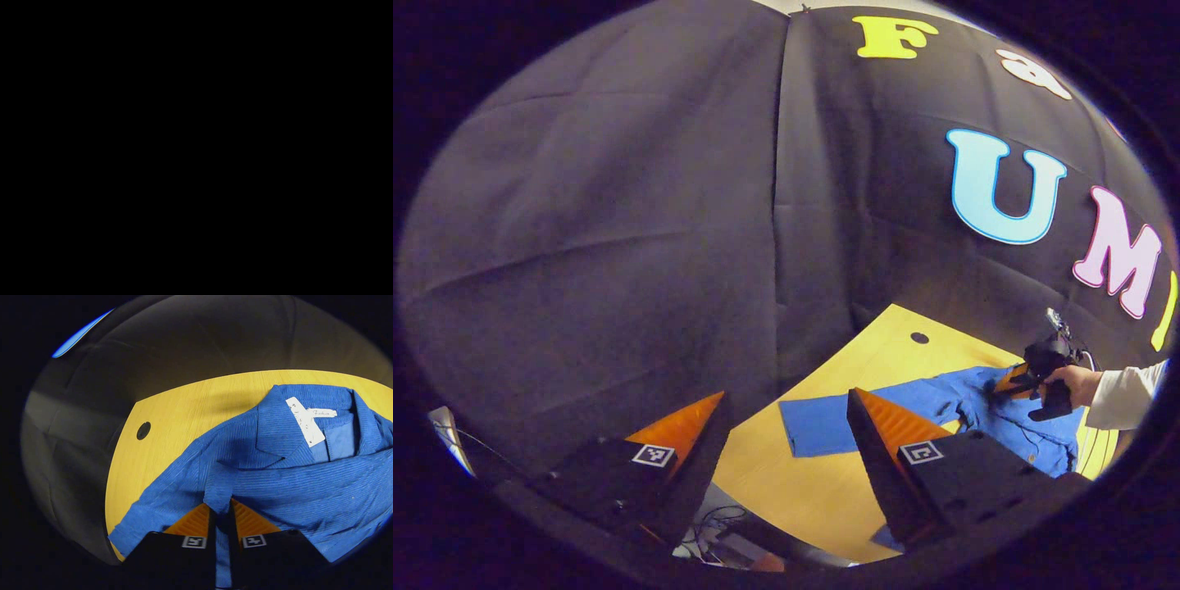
[request] Distance from camera to the yellow table at x=165, y=417: does it exceed 0.6 m?
[reply] no
[request] What distance is the white neck tag at x=308, y=421 from the camera at? Use a full sentence.
[reply] Measured from the camera, the white neck tag at x=308, y=421 is 0.142 m away.
[request] What's the distance from my viewpoint to the spot at pixel x=305, y=471? Use a full sentence.
[reply] In this image, the depth of the spot at pixel x=305, y=471 is roughly 0.116 m.
[request] Give the 3D distance separating the blue collared shirt at x=240, y=450 and the yellow table at x=165, y=417. Use a full sentence.
[reply] The estimated distance from the yellow table at x=165, y=417 to the blue collared shirt at x=240, y=450 is 0.211 m.
[request] 0.4 m: is the spot at pixel x=144, y=463 farther than that from the camera?
[reply] no
[request] What's the z-distance of the blue collared shirt at x=240, y=450 from the camera? Use a full sentence.
[reply] The blue collared shirt at x=240, y=450 sits 0.184 m from the camera.
